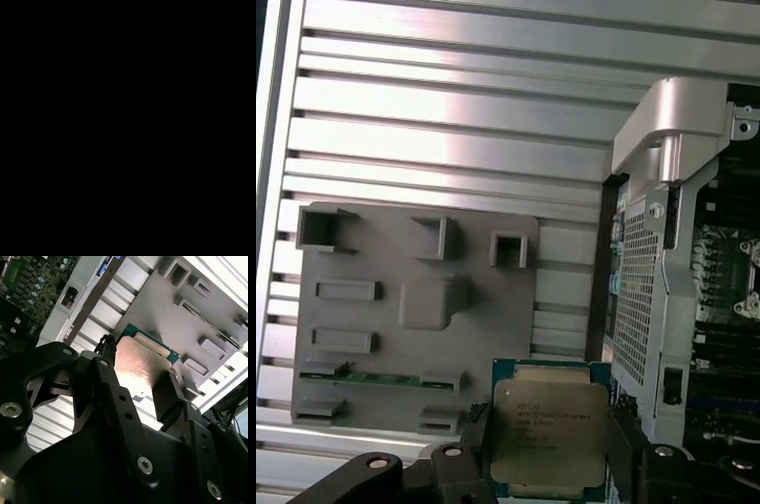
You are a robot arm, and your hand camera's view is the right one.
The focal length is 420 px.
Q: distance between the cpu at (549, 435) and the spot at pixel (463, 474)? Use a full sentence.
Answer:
The distance of the cpu at (549, 435) from the spot at pixel (463, 474) is about 6.3cm.
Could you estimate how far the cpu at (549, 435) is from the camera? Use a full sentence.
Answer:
The cpu at (549, 435) appears at a camera distance of 15.1cm.
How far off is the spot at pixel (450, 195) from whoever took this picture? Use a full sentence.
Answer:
From the look of it, the spot at pixel (450, 195) is 39.9cm from the camera.
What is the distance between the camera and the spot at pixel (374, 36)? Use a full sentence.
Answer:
The range from the camera to the spot at pixel (374, 36) is 40.8cm.
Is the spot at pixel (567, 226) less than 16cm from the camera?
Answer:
No.
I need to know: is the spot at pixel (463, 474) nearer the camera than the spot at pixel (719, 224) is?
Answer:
Yes.
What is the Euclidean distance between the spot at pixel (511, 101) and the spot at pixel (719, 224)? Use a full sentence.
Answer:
In the real scene, the spot at pixel (511, 101) and the spot at pixel (719, 224) are separated by 22.4cm, point to point.
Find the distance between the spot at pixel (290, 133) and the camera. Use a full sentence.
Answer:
Relative to the camera, the spot at pixel (290, 133) sits at a depth of 40.8cm.
